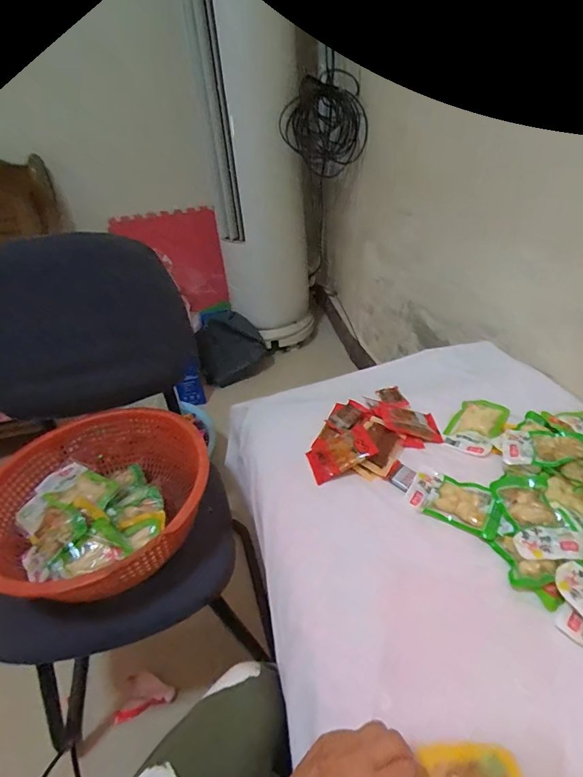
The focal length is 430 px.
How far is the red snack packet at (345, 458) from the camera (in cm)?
69.2
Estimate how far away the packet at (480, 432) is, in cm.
74.5
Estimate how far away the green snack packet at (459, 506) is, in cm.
61.1
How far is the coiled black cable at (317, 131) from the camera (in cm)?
151.5
